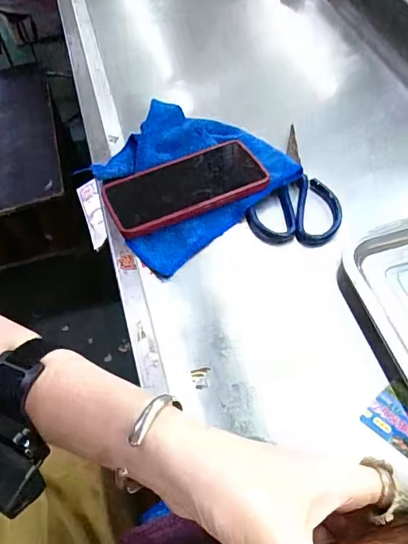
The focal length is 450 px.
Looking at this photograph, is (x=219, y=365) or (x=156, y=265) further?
(x=156, y=265)

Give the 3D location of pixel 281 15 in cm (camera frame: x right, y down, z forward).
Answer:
(16.7, -56.6, 105.8)

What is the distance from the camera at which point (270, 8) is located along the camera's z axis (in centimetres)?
105.5

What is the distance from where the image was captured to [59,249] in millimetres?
1162

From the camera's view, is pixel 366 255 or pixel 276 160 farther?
pixel 276 160

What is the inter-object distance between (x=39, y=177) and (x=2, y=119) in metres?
0.295

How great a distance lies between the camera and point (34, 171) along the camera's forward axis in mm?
1063

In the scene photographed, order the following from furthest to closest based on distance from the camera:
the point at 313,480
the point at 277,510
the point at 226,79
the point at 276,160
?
the point at 226,79
the point at 276,160
the point at 313,480
the point at 277,510

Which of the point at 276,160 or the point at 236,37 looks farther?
the point at 236,37

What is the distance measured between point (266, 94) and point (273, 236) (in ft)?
3.408

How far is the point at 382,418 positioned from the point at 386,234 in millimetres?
181

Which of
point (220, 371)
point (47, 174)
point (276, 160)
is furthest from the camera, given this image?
point (47, 174)

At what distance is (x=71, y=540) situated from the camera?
1.266ft

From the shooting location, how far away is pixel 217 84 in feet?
4.441

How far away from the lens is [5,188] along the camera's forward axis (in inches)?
41.85

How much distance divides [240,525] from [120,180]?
382 mm

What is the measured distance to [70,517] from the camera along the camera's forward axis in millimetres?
405

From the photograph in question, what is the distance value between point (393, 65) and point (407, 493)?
0.635 m

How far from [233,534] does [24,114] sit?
1248 millimetres

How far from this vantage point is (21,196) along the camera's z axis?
105.4cm

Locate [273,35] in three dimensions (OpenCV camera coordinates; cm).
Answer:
(16.5, -57.3, 115.6)

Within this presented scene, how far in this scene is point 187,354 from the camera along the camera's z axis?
391 millimetres

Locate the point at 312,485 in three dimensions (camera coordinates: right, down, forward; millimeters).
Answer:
(54, 107, 222)
